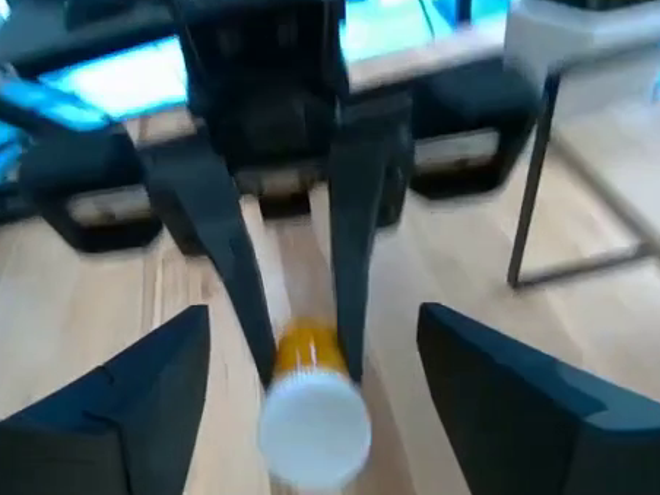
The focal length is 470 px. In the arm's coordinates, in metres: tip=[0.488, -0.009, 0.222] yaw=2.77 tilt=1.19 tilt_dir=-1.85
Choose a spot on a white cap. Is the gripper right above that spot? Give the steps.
White cap: at (314, 432)
Spot straight below the gripper: (327, 344)
Gap right in the picture ~ -0.005 m
Gap up in the picture ~ -0.020 m
Picture right, in the arm's axes = (cos(yaw), sin(yaw)) = (cos(2.77), sin(2.77)) = (-0.932, 0.363)
Picture up, in the arm's axes = (-sin(yaw), cos(yaw)) = (-0.363, -0.932)
Move = gap right * picture right + gap up * picture up = -0.005 * (-0.932, 0.363) + (-0.020) * (-0.363, -0.932) = (0.012, 0.017) m
New position = tip + move = (0.488, -0.009) + (0.012, 0.017) = (0.500, 0.008) m
Distance to move = sqrt(0.012**2 + 0.017**2) = 0.021 m
Lined up (within 0.02 m)? 0.021 >= 0.02, so no
